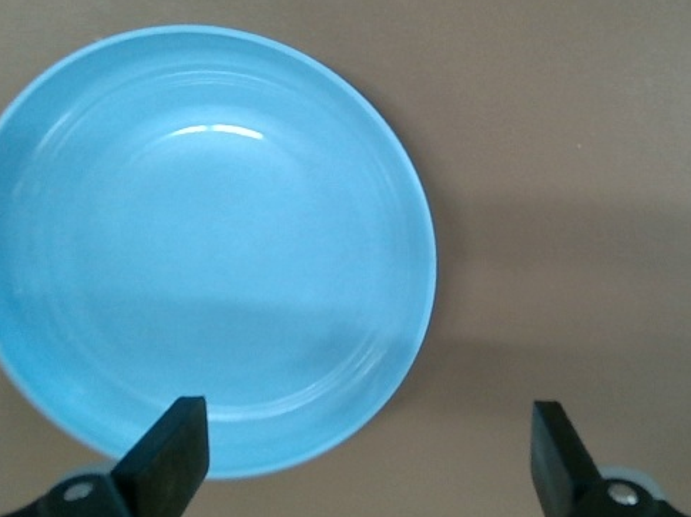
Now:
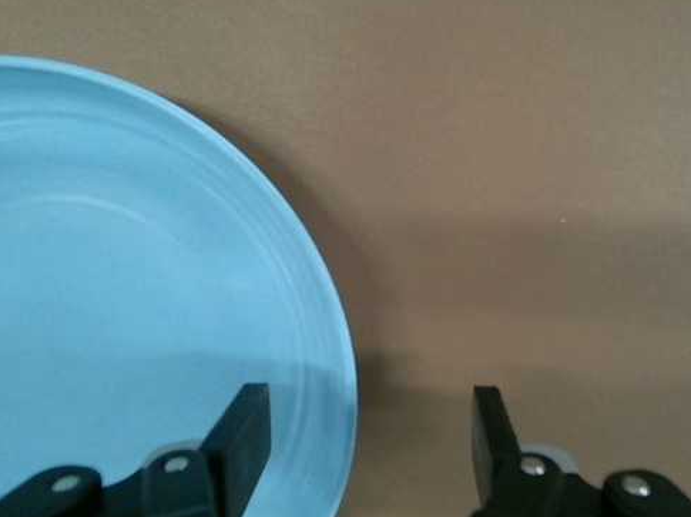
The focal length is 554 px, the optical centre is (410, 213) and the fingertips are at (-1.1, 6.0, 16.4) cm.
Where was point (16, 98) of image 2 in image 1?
[190, 55]
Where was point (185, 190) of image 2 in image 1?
[310, 122]
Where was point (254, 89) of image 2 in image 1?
[355, 48]
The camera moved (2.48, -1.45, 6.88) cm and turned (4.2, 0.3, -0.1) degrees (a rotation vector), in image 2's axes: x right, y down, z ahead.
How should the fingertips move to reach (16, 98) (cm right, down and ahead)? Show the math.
Match in image 1: (190, 55)
Lens distortion: small
With the camera's turn undone = (190, 55) rotated by (-4.2, -0.3, 0.1) degrees = (191, 97)
Disparity in x = 191 - 16 = 175 px
Pixels from centre = 191 - 410 = -219 px
Depth = (focal length * move right - pixels from centre * move ahead) / disparity = (554 * 2.48 - (-219) * 6.88) / 175 = (1373.92 - (-1506.72)) / 175 = 2880.64 / 175 = 16.5 cm
Right of the camera ~ -11.9 cm
Down from the camera ~ -3.5 cm
Offset = (right, down, depth) - fingertips = (-11.9, -3.5, 16.5) - (-1.1, 6.0, 16.4) = (-10.8, -9.5, 0.1) cm
Is that point where the fingertips would close? no
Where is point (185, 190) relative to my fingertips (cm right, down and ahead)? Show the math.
Match in image 1: (310, 122)
Lens distortion: small
With the camera's turn undone = (310, 122) rotated by (-4.2, -0.3, 0.1) degrees = (308, 163)
Disparity in x = 308 - 185 = 123 px
Pixels from centre = 308 - 410 = -102 px
Depth = (focal length * move right - pixels from centre * move ahead) / disparity = (554 * 2.48 - (-102) * 6.88) / 123 = (1373.92 - (-701.76)) / 123 = 2075.68 / 123 = 16.9 cm
Right of the camera = (x - centre x) * depth / focal length = (185 - 410) * 16.9 / 554 = -6.9 cm
Down from the camera = (y - centre y) * depth / focal length = (190 - 213) * 16.9 / 554 = -0.7 cm
Offset = (right, down, depth) - fingertips = (-6.9, -0.7, 16.9) - (-1.1, 6.0, 16.4) = (-5.8, -6.7, 0.5) cm
Is that point where the fingertips would close? no
